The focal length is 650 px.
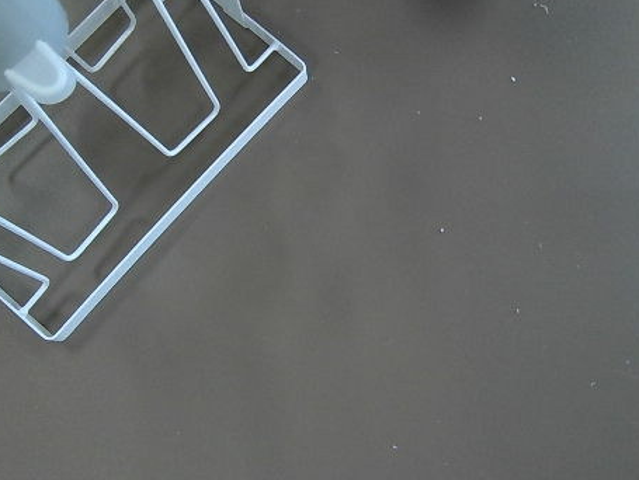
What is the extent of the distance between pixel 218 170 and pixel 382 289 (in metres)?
0.126

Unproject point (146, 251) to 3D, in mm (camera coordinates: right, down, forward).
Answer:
(-106, 7, 405)

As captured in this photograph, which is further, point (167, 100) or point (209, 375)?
point (167, 100)

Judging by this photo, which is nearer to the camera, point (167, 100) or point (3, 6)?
point (3, 6)

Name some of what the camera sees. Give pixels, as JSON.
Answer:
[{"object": "white wire rack", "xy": [180, 198]}]

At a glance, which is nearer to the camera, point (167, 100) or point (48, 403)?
point (48, 403)

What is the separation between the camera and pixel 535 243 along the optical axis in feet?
1.299

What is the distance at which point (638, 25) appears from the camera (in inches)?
16.73

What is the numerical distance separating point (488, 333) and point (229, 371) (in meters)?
0.155

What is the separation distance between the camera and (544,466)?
0.367 meters

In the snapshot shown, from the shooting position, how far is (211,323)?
393 millimetres

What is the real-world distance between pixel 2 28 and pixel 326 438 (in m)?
0.269

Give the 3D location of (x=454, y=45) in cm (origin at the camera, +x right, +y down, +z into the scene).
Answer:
(8.8, -12.7, 42.7)

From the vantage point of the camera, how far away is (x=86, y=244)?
1.330ft

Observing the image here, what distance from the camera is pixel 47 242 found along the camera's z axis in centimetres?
40.8

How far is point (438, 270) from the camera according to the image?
1.295ft

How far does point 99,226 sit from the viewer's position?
407 millimetres

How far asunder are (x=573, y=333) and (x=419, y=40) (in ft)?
0.690
